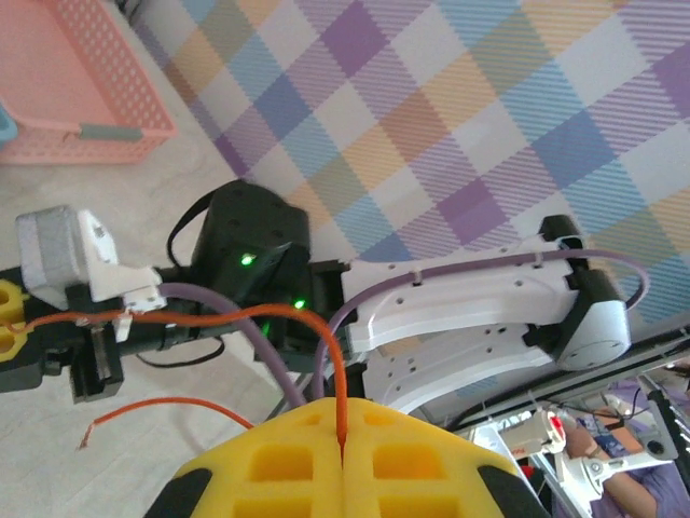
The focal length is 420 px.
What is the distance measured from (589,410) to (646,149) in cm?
44.5

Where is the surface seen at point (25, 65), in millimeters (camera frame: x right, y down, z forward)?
(-393, -244, 525)

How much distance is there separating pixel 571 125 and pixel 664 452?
51.7 cm

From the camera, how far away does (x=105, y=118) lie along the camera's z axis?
585mm

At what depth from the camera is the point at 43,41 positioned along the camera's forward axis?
0.568 m

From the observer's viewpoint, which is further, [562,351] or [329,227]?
[329,227]

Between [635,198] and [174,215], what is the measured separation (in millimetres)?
684

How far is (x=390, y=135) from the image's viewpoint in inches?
28.66

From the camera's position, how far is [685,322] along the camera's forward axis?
66.2cm

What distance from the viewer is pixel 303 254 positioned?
10.74 inches

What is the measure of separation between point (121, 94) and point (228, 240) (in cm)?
47.3

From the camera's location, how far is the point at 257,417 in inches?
21.16

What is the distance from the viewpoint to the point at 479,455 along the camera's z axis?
0.066 m

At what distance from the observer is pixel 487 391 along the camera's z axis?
798 millimetres

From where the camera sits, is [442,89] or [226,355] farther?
[442,89]

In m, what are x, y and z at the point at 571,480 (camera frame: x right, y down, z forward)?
(0.654, 0.618, 1.176)

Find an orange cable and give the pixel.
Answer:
(337, 394)

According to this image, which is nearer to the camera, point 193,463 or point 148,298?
point 193,463
